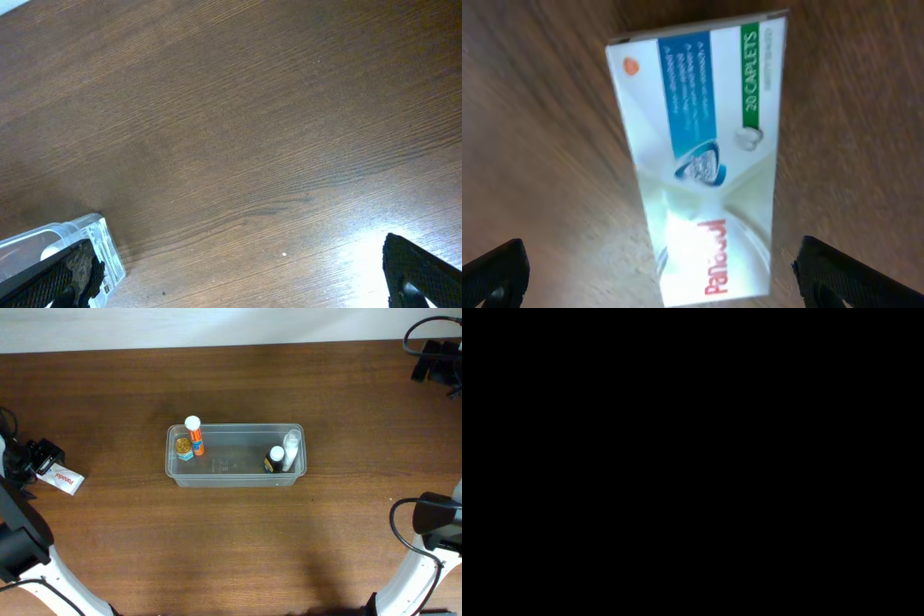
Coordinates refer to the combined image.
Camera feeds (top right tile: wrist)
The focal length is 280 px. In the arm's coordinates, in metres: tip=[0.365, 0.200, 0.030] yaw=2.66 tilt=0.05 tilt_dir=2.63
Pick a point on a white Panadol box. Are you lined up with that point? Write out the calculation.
White Panadol box: pixel (699, 163)
Going straight down, the gripper lands at: (661, 224)
Error right in the picture ~ 0.014 m
Error up in the picture ~ 0.028 m
Picture right, in the arm's axes = (cos(yaw), sin(yaw)) = (cos(2.66), sin(2.66)) = (-0.886, 0.463)
Picture up, in the arm's axes = (-sin(yaw), cos(yaw)) = (-0.463, -0.886)
Move = error right * picture right + error up * picture up = 0.014 * (-0.886, 0.463) + 0.028 * (-0.463, -0.886) = (-0.025, -0.018) m
New position = tip + move = (0.365, 0.200) + (-0.025, -0.018) = (0.340, 0.182) m
Length of the move = sqrt((-0.025)**2 + (-0.018)**2) = 0.031 m
Lined up (within 0.02 m)? 0.031 >= 0.02, so no
